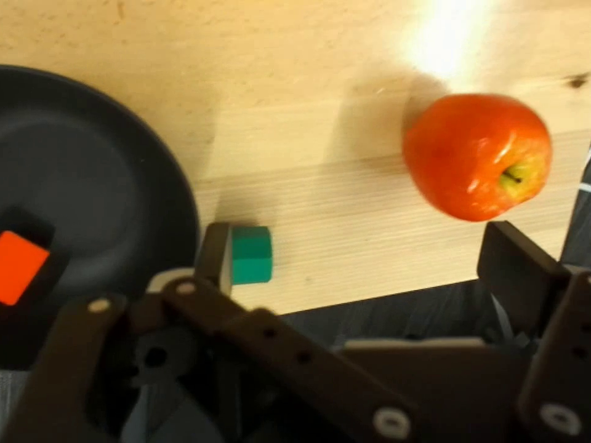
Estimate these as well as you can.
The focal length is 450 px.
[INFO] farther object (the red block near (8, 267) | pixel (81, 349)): The red block near (8, 267)
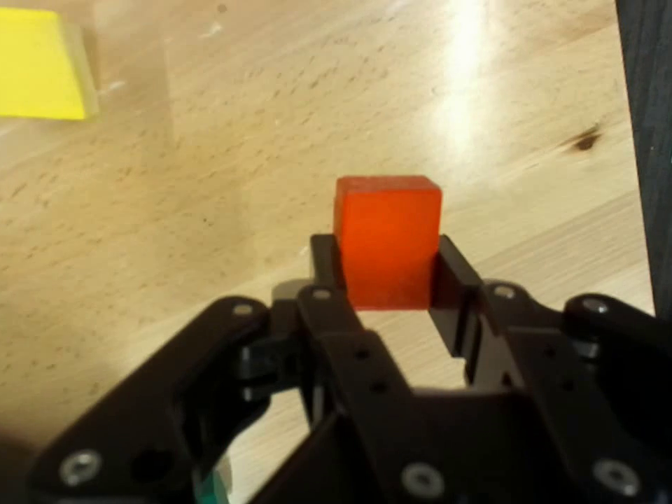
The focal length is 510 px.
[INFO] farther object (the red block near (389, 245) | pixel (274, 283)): Pixel (274, 283)
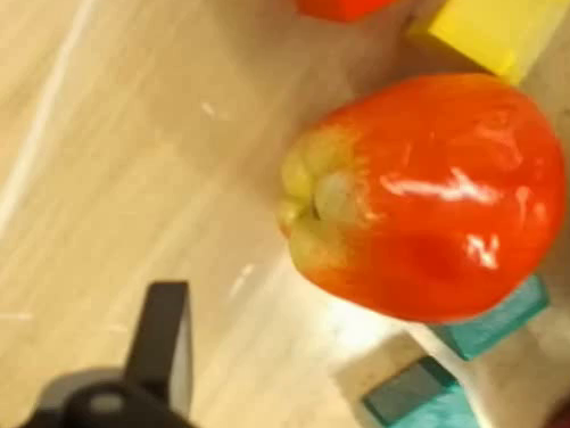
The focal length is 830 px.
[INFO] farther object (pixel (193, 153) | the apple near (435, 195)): Pixel (193, 153)
